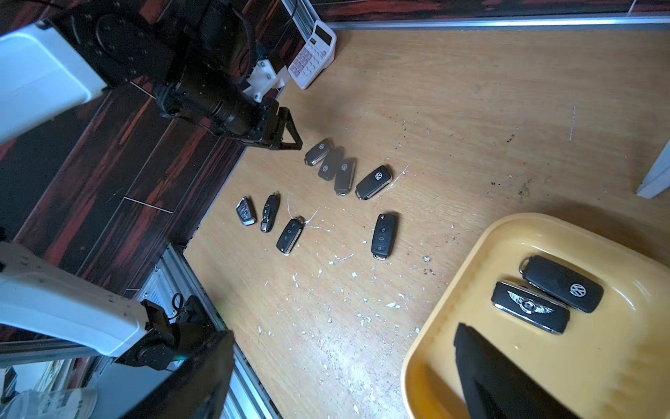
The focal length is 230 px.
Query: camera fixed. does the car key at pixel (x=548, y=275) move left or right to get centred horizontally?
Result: left
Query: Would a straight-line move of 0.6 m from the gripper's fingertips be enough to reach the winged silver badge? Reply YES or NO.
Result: YES
